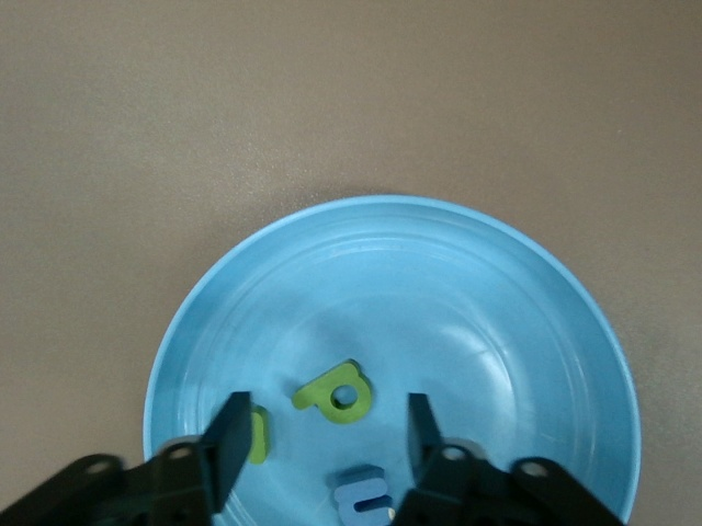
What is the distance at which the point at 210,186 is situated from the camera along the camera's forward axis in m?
0.195

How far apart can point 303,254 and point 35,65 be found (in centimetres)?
15.4

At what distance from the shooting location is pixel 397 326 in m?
0.191

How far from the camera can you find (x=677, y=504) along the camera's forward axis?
19.4 centimetres

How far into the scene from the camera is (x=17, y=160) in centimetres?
19.8

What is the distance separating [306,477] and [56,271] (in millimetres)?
153

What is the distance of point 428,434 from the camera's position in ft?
0.415

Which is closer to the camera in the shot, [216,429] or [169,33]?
[216,429]

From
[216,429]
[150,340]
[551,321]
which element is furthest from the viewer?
[150,340]

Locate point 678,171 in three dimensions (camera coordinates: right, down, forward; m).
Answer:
(0.144, -0.043, 0.187)

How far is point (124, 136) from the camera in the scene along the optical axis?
195 millimetres

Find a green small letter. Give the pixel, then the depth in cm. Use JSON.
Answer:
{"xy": [337, 395], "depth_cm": 19.1}

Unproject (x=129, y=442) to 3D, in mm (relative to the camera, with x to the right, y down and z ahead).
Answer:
(-108, 84, 202)

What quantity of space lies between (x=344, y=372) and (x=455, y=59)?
147mm

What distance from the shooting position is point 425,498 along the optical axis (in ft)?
0.292

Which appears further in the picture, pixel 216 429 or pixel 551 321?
pixel 551 321

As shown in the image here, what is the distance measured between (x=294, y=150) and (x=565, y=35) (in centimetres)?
13.1

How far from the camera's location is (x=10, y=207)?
7.83 inches
